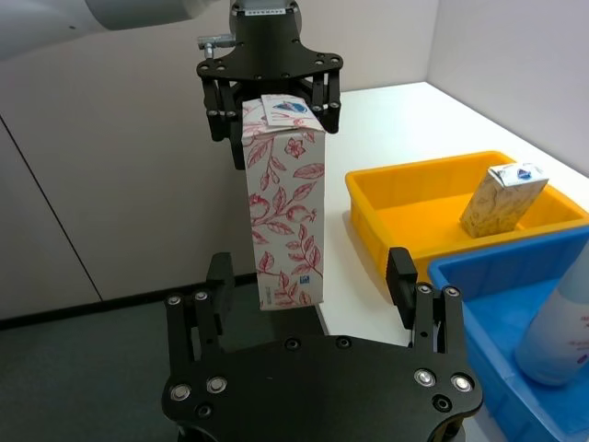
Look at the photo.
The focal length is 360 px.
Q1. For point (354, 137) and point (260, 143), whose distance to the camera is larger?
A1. Point (354, 137)

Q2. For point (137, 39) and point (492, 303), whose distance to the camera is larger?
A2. Point (137, 39)

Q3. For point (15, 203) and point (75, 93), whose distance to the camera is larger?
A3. Point (15, 203)

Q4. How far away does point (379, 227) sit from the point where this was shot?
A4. About 42 centimeters

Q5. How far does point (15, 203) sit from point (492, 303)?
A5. About 111 centimeters

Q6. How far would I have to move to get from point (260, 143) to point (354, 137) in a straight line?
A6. About 64 centimeters

